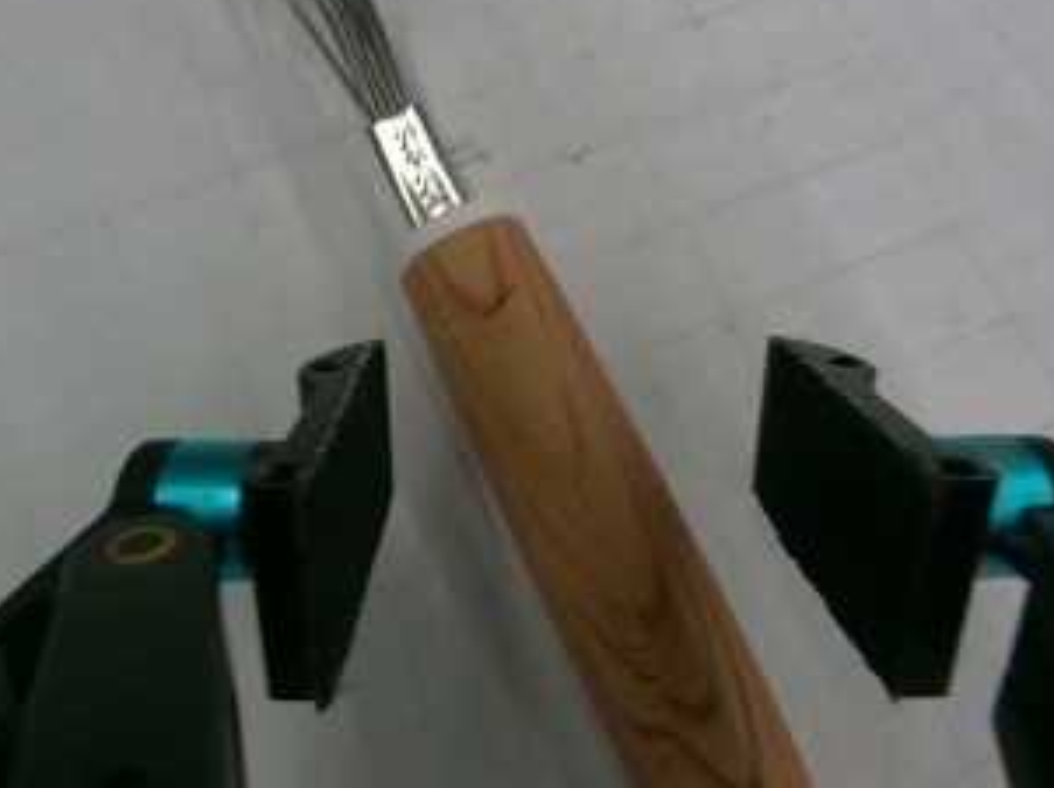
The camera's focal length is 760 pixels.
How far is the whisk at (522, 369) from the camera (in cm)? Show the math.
Real size ≈ 2.1 cm
Edge pixels: (455, 403), (584, 339)
Apparent size = √((584 − 455)² + (403 − 339)²) = 144 px
Depth = focal length × real size ÷ apparent size = 760 × 2.1 ÷ 144 = 11.1 cm
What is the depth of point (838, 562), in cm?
7.5
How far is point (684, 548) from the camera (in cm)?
10.2
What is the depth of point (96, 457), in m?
0.121
